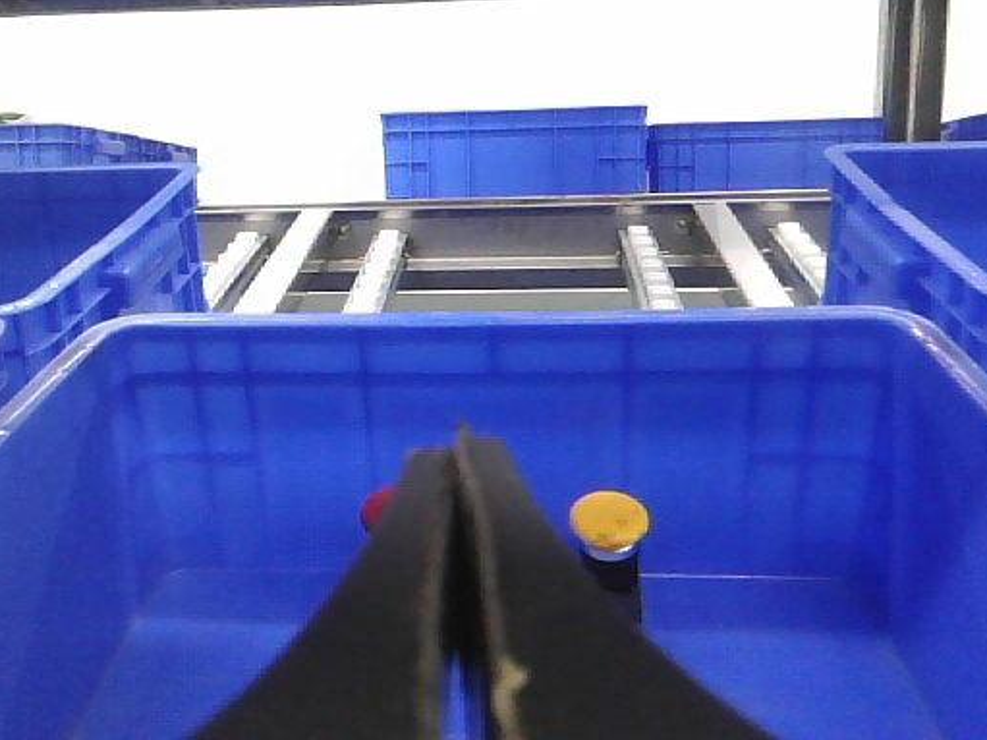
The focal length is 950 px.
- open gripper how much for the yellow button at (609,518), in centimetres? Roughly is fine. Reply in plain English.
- The width of the yellow button at (609,518) is 3 cm.
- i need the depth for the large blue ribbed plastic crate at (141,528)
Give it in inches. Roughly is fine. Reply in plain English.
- In this image, the depth of the large blue ribbed plastic crate at (141,528) is roughly 21 in.
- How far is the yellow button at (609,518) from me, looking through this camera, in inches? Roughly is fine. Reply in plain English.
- The distance between the lens and the yellow button at (609,518) is 18 in.
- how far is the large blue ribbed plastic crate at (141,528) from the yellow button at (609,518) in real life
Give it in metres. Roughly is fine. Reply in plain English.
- Going straight from the yellow button at (609,518) to the large blue ribbed plastic crate at (141,528) covers 0.26 m.
